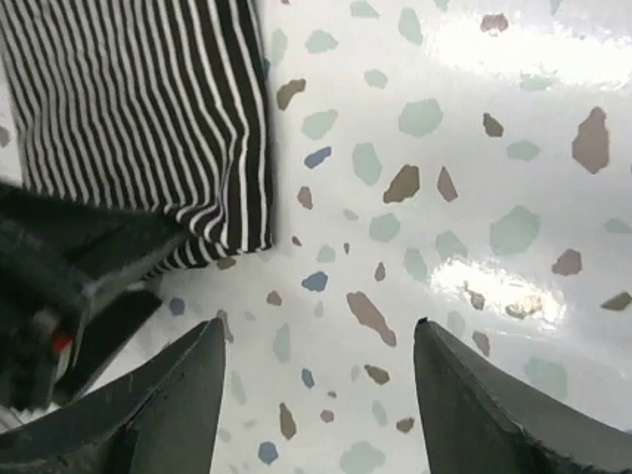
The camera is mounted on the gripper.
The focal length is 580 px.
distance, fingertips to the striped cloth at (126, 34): 10.0in.
